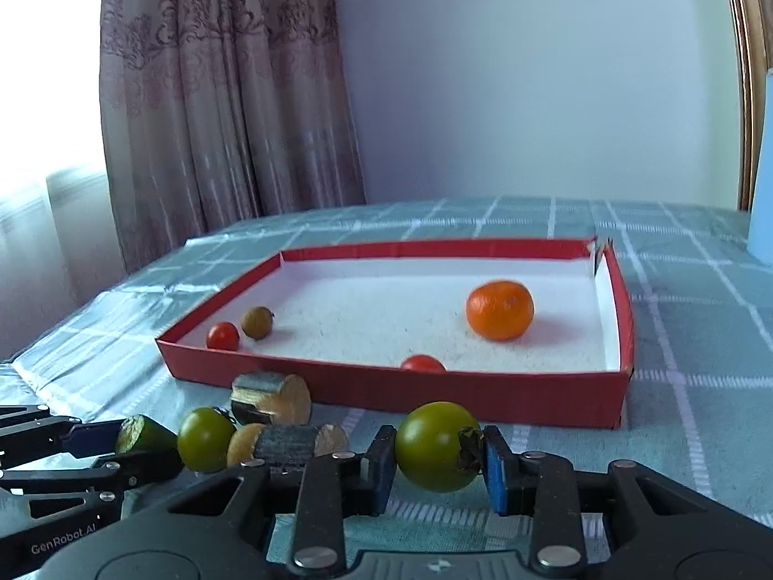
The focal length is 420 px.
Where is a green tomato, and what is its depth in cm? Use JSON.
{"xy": [429, 448], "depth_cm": 12.4}
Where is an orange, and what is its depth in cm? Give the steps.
Pixel: (499, 311)
Endpoints: (465, 310), (533, 310)
Span in pixels = 533 - 465 = 68 px
True span ≈ 4.5 cm
Depth = focal length × true span / span in pixels = 420 × 4.5 / 68 = 27.8 cm
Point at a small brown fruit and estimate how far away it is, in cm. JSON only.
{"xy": [256, 324], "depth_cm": 30.2}
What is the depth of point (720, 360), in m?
0.224
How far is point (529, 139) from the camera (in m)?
1.064
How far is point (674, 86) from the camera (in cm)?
77.7
